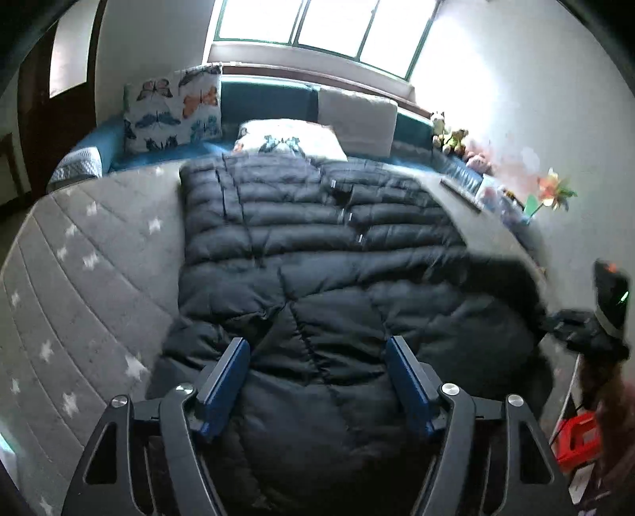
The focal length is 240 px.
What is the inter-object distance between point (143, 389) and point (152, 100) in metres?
1.499

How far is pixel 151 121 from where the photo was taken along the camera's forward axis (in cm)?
91.1

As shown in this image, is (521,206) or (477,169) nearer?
(521,206)

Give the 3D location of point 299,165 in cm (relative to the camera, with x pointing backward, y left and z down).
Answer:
(-36.1, 3.1, -17.4)

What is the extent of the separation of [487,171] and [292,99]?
5.499 feet

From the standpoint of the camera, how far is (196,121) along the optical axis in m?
1.060

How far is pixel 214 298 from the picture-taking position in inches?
7.03

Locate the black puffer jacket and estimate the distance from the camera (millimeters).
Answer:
(318, 246), 247 millimeters

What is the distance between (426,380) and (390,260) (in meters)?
0.197

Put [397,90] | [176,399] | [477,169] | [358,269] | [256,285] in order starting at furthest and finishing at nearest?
[397,90], [477,169], [358,269], [256,285], [176,399]

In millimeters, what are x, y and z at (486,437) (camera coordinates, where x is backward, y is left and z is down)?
(-56, -59, 57)

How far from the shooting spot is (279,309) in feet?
0.615

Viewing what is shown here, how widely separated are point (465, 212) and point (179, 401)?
0.669 meters

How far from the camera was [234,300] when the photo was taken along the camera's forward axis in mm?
181

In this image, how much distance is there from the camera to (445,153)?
177.4 cm

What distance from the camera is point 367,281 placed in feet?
0.780

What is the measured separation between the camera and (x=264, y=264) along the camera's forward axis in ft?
0.707

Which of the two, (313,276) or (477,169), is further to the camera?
(477,169)
